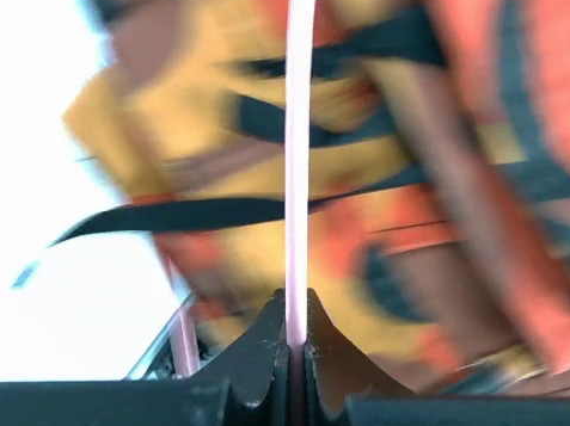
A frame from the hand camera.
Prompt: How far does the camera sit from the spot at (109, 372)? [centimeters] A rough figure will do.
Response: From where the picture was taken, the spot at (109, 372) is about 46 centimeters away.

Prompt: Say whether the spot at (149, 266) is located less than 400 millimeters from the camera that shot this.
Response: no

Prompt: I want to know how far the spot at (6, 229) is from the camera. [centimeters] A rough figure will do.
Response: Seen from the camera, the spot at (6, 229) lies at a depth of 39 centimeters.

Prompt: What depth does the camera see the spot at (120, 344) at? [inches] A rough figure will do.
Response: The spot at (120, 344) is at a depth of 19 inches.

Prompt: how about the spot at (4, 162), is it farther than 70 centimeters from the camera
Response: no

